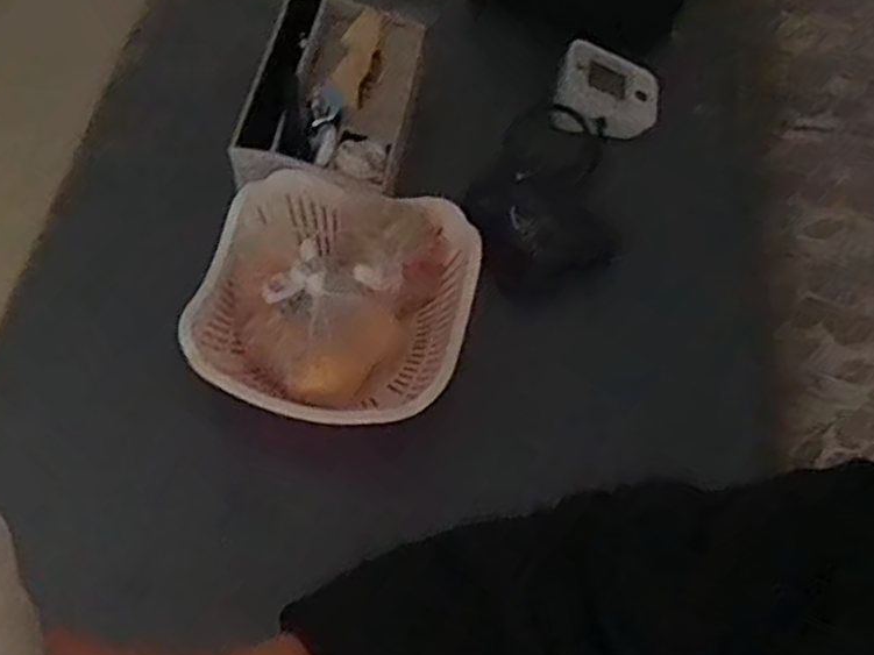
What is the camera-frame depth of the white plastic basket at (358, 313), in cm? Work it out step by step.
Edge pixels: (185, 304), (456, 368)
True size across the view ≈ 27.2 cm
Apparent size = sqrt((456 - 185)^2 + (368 - 304)^2) = 278 px
Focal length ≈ 830 px
Depth = focal length * true size / apparent size = 830 * 27.2 / 278 = 81.2 cm
